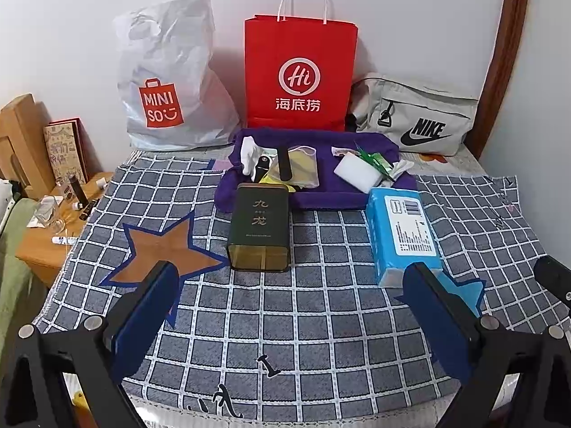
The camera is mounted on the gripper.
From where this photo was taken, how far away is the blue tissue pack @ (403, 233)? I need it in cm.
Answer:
roughly 36.7 cm
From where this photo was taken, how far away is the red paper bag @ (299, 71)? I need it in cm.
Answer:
roughly 53.2 cm
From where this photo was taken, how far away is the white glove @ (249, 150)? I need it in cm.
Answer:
roughly 51.0 cm
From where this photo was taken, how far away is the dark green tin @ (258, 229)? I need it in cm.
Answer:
roughly 35.0 cm
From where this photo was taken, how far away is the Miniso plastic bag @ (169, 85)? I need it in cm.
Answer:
roughly 44.3 cm
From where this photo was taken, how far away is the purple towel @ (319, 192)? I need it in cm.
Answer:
roughly 45.2 cm
